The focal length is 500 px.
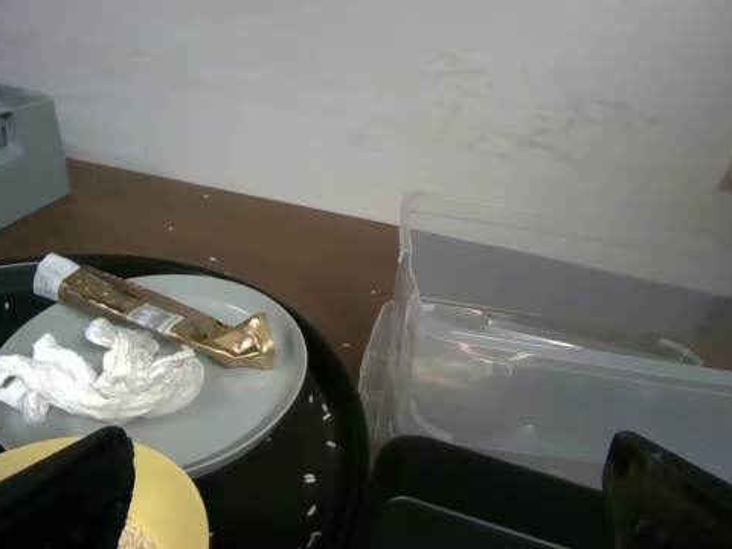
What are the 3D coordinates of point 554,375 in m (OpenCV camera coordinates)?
(0.107, 0.058, 0.282)

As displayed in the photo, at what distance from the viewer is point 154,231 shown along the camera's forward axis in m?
0.52

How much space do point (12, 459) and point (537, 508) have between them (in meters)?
0.26

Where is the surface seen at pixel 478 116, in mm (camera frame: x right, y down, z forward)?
(128, -181, 565)

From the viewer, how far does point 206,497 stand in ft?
0.87

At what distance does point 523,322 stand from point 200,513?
0.36 m

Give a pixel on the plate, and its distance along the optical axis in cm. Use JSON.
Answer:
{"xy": [241, 404], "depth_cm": 32.1}

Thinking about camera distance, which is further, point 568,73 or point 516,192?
point 516,192

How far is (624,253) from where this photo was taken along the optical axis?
449mm

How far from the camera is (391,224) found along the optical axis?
24.98 inches

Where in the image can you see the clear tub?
[615,359]

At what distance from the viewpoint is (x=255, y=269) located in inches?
19.16

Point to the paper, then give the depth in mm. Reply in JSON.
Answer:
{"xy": [89, 372], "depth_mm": 294}

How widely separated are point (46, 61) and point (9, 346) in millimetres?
445

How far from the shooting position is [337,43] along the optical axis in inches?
21.43

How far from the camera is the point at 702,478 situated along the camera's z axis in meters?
0.07

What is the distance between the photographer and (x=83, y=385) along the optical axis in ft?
0.94

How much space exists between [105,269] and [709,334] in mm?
544

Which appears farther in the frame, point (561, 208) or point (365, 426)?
point (561, 208)

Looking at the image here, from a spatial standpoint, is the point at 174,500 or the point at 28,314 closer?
the point at 174,500
